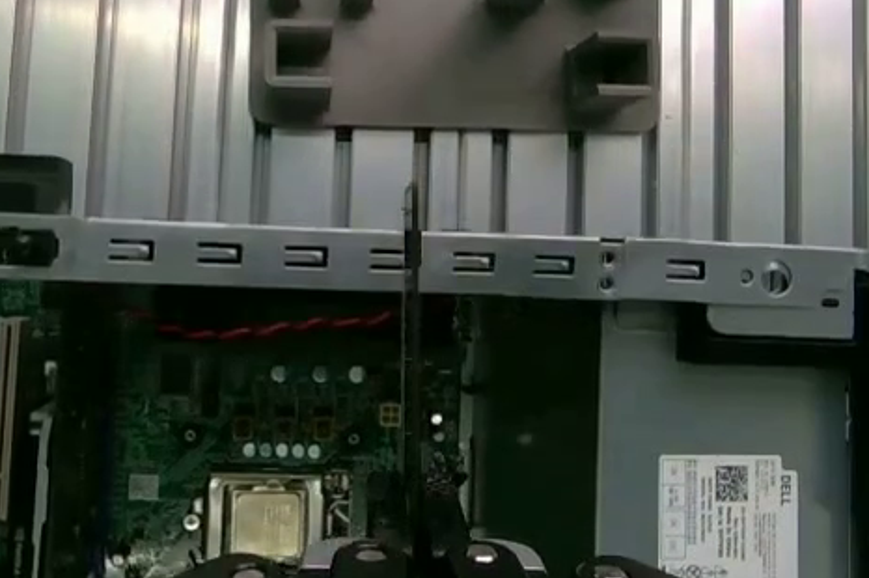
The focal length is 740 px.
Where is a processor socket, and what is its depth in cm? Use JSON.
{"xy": [262, 513], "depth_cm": 33.3}
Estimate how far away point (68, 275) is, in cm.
18.6
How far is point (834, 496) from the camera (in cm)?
21.5
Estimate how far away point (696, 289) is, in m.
0.203
